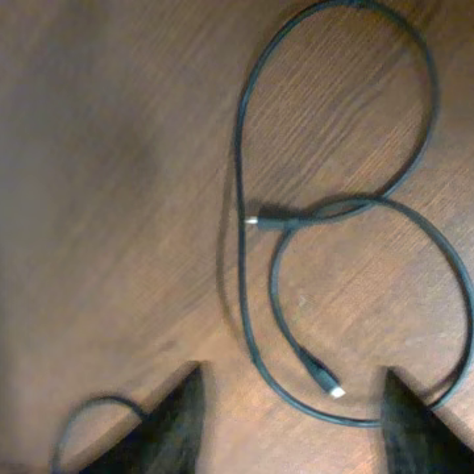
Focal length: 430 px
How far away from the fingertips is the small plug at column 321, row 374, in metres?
The small plug at column 321, row 374 is 0.263 metres away.
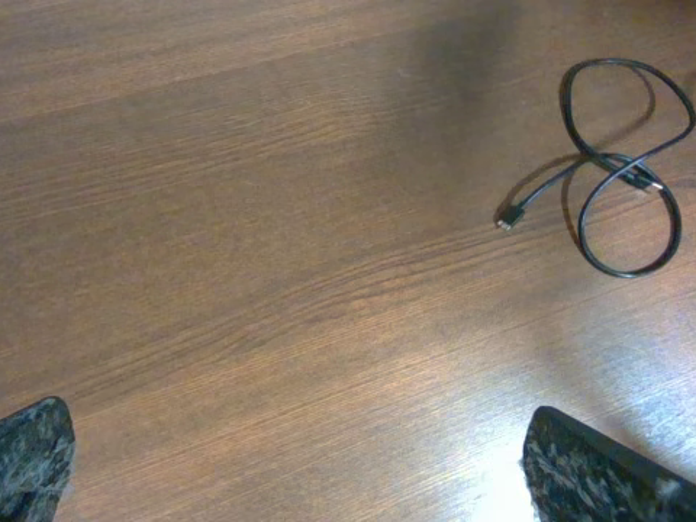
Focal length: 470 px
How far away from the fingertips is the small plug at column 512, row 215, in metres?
The small plug at column 512, row 215 is 0.446 metres away.
